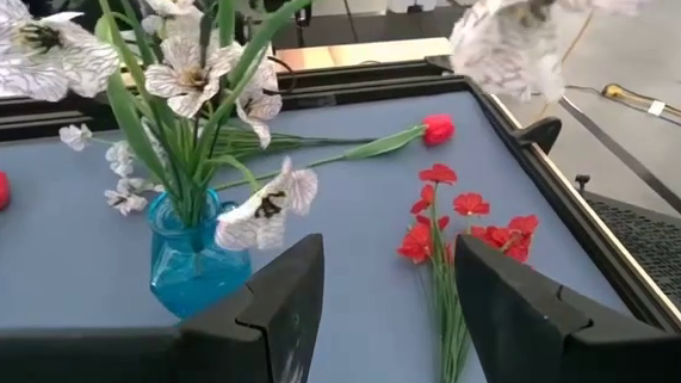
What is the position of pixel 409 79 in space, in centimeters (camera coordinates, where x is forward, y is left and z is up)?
(58.1, -10.6, 17.1)

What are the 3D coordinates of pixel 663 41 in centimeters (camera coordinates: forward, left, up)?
(258.4, -228.2, 106.1)

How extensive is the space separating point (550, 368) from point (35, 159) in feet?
1.88

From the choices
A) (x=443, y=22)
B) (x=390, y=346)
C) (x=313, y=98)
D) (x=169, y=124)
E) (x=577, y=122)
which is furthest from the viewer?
(x=443, y=22)

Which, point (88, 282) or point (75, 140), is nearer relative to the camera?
point (88, 282)

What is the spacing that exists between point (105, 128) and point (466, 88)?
20.01 inches

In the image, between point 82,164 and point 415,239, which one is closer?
point 415,239

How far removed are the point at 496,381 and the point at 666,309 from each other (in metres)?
0.36

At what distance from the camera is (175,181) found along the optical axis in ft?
0.77

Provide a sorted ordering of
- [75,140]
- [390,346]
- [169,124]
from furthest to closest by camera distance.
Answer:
[75,140] > [390,346] > [169,124]

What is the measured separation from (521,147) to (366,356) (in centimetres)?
32.1

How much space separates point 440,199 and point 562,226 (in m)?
0.13

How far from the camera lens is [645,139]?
1.90 m

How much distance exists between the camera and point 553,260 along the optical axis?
14.92 inches

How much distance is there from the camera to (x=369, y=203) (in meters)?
0.43

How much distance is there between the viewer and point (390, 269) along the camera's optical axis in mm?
373

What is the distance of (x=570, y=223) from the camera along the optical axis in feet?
1.32

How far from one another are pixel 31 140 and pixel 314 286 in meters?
0.56

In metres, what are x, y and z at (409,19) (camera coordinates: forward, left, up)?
(2.782, -0.511, 1.263)

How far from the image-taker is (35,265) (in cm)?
37.1

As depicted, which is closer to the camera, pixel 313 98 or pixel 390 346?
pixel 390 346

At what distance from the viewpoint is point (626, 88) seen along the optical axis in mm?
2198

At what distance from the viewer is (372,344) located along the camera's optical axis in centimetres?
32.3
